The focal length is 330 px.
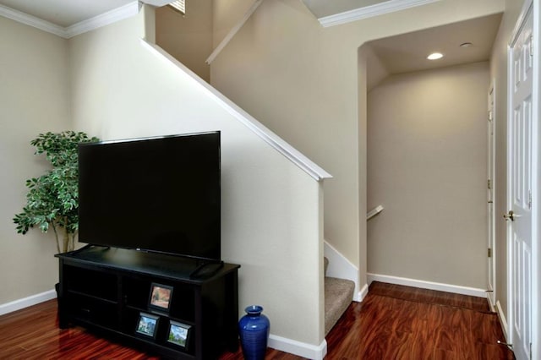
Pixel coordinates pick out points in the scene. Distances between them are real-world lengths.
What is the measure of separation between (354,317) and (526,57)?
7.06ft

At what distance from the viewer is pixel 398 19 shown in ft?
9.20

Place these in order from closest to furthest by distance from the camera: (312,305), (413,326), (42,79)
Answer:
(312,305)
(413,326)
(42,79)

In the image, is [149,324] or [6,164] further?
[6,164]

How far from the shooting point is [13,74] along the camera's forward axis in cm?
298

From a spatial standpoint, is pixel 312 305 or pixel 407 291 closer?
pixel 312 305

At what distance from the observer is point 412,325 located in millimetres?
2590

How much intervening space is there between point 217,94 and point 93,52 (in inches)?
65.4

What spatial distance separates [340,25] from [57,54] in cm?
281

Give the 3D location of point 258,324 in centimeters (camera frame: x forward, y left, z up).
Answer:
(204, 8, -89)

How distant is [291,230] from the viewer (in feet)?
7.20

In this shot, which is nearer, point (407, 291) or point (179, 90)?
point (179, 90)

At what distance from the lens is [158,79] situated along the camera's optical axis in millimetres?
2820

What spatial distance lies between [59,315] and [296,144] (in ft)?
8.17

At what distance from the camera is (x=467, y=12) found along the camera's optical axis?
256 centimetres

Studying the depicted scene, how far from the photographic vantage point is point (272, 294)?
2271 mm

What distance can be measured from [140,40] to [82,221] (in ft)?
5.37

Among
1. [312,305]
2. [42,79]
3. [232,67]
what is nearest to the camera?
[312,305]

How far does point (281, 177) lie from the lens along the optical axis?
223 centimetres

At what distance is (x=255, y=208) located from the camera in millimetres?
2328

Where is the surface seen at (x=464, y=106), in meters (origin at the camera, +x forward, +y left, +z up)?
(3.42, -2.00, 0.76)

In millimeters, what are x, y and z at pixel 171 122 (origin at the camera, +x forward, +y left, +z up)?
(2734, 817, 470)

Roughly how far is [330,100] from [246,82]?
1.05 m
